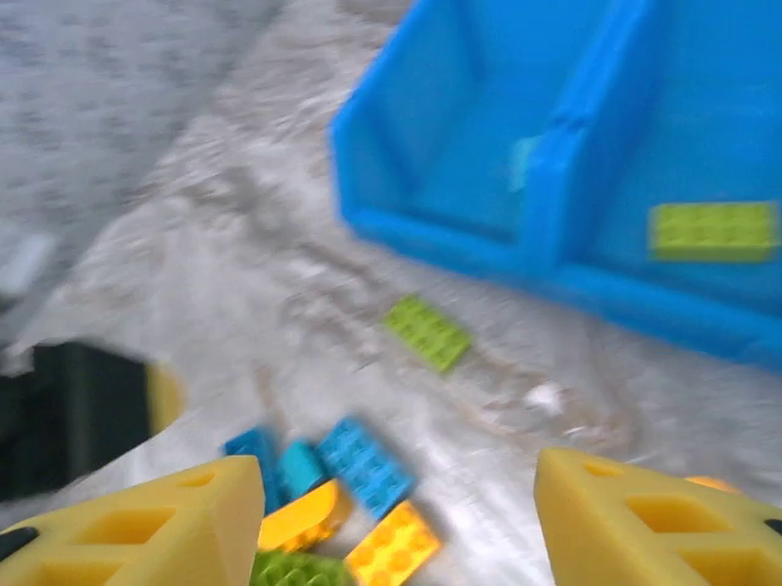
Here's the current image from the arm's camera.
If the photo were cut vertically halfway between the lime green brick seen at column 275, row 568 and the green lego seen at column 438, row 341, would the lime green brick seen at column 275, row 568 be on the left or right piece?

left

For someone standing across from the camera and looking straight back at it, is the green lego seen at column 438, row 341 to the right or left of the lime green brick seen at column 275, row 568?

left

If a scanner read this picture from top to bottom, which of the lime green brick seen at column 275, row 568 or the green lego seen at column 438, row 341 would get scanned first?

the green lego

